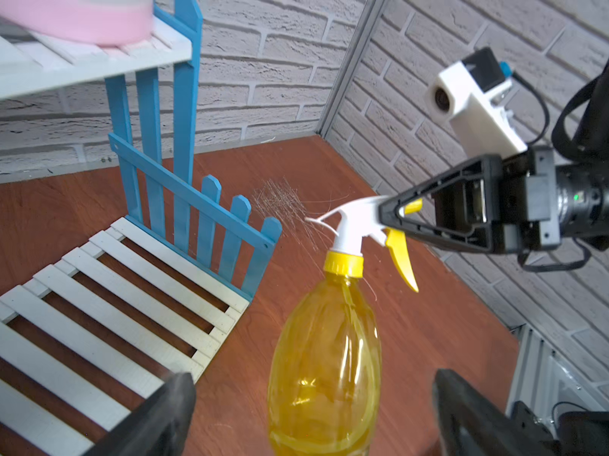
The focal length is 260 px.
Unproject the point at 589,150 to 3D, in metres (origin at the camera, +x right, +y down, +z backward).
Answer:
(0.221, -0.056, -0.190)

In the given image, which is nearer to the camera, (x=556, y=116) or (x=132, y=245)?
(x=132, y=245)

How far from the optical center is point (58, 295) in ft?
1.005

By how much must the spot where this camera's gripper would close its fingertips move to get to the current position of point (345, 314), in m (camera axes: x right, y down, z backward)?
(0.024, 0.003, -0.081)

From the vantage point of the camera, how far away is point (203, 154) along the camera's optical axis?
54.6 centimetres

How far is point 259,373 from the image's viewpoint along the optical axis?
331 millimetres

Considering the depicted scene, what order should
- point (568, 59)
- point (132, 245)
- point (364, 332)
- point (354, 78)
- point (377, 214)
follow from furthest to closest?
point (354, 78) → point (568, 59) → point (132, 245) → point (377, 214) → point (364, 332)

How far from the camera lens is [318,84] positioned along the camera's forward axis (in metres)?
0.681

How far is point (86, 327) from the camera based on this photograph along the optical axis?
29.7 centimetres

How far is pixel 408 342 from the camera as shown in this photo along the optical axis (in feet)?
1.428

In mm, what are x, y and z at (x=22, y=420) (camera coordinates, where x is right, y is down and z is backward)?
(-249, 160, -234)

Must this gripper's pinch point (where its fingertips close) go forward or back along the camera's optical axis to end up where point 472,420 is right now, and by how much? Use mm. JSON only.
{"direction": "back", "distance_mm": 26}

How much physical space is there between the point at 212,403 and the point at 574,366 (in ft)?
2.496

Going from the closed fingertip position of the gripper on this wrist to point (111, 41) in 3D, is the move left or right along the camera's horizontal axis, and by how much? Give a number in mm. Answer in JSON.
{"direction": "left", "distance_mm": 111}

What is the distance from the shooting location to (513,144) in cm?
18.3

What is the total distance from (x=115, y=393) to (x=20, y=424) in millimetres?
67

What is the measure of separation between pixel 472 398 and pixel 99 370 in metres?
0.347

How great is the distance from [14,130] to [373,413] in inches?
21.26

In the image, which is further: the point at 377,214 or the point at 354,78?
the point at 354,78

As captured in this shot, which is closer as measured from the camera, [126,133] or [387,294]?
[126,133]

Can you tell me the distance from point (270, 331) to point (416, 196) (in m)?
0.275

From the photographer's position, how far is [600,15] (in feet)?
1.261

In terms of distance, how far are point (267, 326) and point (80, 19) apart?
336 millimetres

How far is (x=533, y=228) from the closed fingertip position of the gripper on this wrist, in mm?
173

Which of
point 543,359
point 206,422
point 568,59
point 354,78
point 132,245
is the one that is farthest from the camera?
point 354,78

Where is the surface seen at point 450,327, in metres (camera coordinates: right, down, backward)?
(0.290, 0.185, -0.489)

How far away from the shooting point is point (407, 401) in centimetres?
37.2
